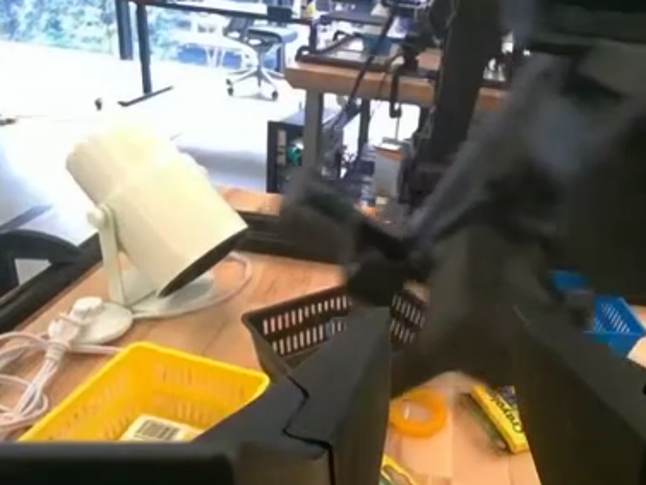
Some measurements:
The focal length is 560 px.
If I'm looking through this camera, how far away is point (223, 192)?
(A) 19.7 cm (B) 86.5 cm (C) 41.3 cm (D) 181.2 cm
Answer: (B)
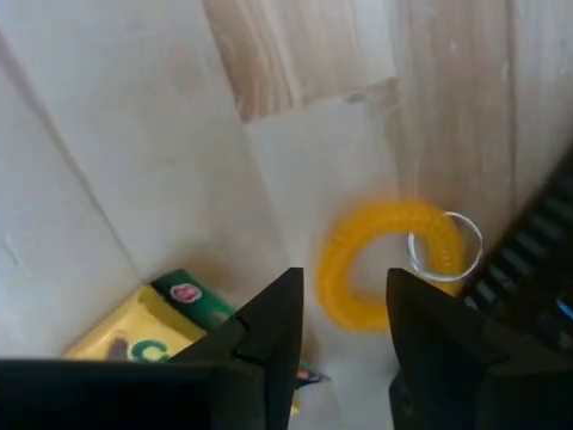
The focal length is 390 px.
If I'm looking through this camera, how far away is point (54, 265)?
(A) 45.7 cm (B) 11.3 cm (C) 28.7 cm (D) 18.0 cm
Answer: (B)
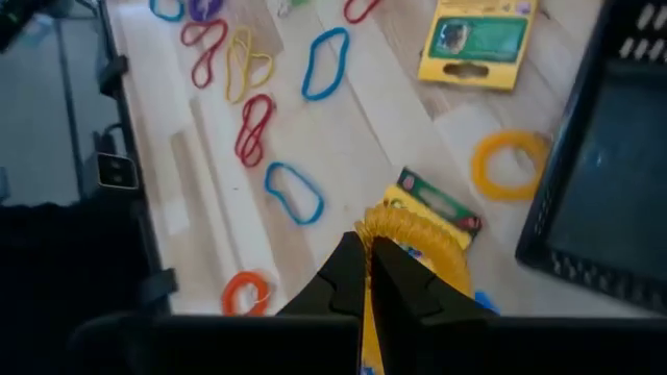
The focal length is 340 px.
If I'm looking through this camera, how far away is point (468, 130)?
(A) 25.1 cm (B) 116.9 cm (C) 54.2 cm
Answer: (A)
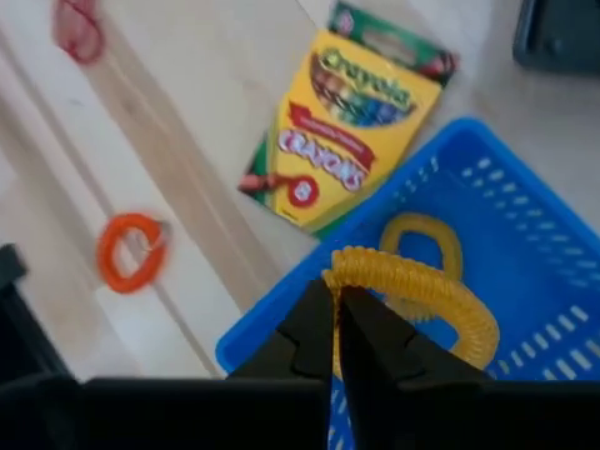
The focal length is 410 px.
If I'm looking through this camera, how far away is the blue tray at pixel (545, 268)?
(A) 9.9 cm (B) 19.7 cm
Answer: (B)
